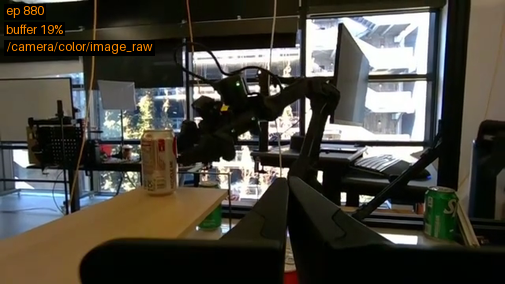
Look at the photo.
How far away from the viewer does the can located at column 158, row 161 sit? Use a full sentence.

In this image, the depth of the can located at column 158, row 161 is roughly 1.6ft.

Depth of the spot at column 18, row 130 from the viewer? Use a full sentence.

The range from the camera to the spot at column 18, row 130 is 10.8ft.

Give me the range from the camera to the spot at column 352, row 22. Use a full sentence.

The distance from the camera to the spot at column 352, row 22 is 9.9ft.

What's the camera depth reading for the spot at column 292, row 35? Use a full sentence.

As far as I can tell, the spot at column 292, row 35 is 9.9ft from the camera.

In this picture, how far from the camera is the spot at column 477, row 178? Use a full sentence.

The spot at column 477, row 178 appears at a camera distance of 5.0ft.

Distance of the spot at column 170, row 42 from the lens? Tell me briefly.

The spot at column 170, row 42 sits 10.8ft from the camera.

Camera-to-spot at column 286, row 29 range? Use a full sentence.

Looking through the camera, the spot at column 286, row 29 is about 9.9ft away.

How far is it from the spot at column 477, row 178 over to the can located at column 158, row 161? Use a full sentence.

The actual distance between the spot at column 477, row 178 and the can located at column 158, row 161 is close to 6.1ft.

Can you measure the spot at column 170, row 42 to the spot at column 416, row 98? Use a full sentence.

The segment joining the spot at column 170, row 42 and the spot at column 416, row 98 has a length of 10.2ft.

